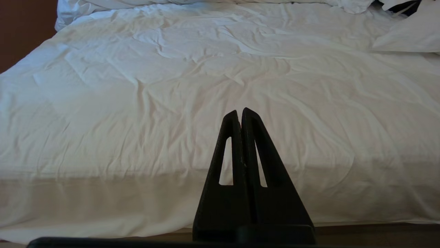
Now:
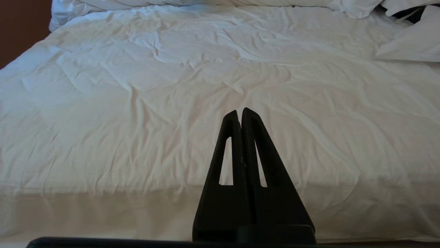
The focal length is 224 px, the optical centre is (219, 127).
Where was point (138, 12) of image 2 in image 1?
[141, 11]
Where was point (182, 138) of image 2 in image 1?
[186, 126]
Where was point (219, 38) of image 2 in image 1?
[220, 33]
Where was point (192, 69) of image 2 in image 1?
[195, 63]
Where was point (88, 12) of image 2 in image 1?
[92, 11]
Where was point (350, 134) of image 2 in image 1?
[346, 120]
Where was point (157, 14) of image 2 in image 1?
[160, 12]
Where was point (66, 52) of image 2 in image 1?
[74, 50]
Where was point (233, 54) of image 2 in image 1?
[234, 49]
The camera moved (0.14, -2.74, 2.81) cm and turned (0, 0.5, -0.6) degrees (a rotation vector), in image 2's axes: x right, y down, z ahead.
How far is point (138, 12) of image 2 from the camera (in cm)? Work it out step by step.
Same point in image 1: (141, 11)
Lens distortion: small
With the camera's turn undone = (141, 11) rotated by (0, -0.5, 0.6) degrees = (140, 10)
Parallax in x = 140 − 138 = 2 px, too small to triangulate
Depth ≈ 111.5 cm
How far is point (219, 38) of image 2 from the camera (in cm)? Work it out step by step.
Same point in image 1: (220, 33)
Lens distortion: small
With the camera's turn undone = (220, 33) rotated by (0, -0.5, 0.6) degrees = (219, 33)
Parallax in y = 33 − 38 = -5 px, too small to triangulate
Depth ≈ 87.8 cm
